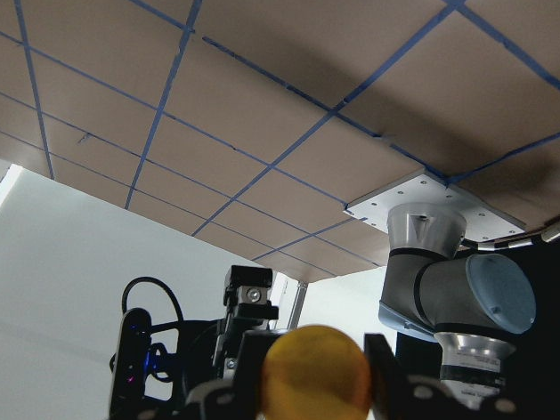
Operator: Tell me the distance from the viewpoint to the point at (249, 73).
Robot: 53.5 cm
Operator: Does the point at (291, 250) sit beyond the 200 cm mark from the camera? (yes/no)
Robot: no
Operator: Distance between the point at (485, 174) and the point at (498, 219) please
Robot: 10.5 cm
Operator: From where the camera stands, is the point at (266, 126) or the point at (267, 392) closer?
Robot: the point at (267, 392)
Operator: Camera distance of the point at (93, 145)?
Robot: 83.0 cm
